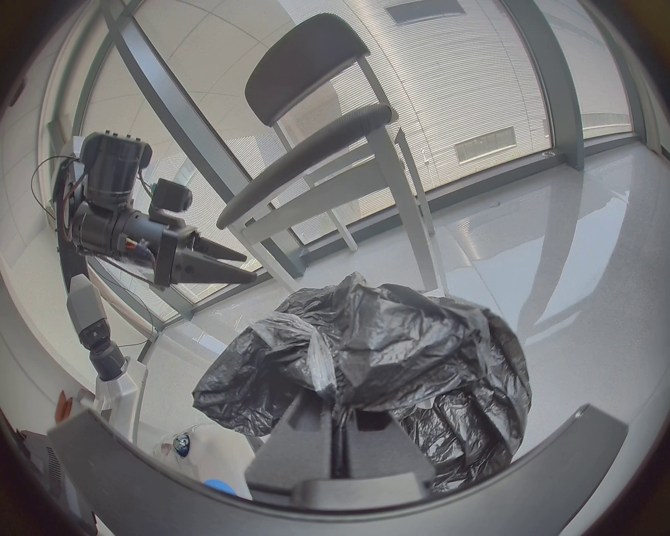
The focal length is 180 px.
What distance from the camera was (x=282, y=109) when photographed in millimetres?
428

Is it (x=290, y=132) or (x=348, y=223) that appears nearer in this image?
(x=290, y=132)

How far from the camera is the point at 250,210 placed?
0.29 metres

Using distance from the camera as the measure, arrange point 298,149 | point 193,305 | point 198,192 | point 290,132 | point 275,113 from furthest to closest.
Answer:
point 193,305
point 198,192
point 290,132
point 275,113
point 298,149

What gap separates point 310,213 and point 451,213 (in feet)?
2.06

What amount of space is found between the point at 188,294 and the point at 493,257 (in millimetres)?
2006

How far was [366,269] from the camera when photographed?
668mm

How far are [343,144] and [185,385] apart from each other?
1306 mm

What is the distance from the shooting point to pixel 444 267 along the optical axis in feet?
1.60

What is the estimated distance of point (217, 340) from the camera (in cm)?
87.9

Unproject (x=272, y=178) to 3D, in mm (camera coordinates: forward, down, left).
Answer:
(217, -118, 83)

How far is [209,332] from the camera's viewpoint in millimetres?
994

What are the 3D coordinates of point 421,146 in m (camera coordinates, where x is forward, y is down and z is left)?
(0.598, -0.489, -0.350)

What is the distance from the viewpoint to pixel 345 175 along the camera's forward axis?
0.699ft

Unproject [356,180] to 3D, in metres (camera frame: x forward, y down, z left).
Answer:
(0.212, -0.110, -0.027)

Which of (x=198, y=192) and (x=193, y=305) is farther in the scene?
(x=193, y=305)

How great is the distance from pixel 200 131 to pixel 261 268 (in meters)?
0.80

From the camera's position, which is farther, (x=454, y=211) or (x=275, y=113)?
(x=454, y=211)

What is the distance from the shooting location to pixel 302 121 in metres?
0.55

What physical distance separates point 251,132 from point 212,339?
1.11m

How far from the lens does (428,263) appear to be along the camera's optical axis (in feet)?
0.92

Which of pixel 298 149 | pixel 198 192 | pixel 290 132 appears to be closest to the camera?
pixel 298 149

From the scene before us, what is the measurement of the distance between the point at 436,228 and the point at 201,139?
985 millimetres
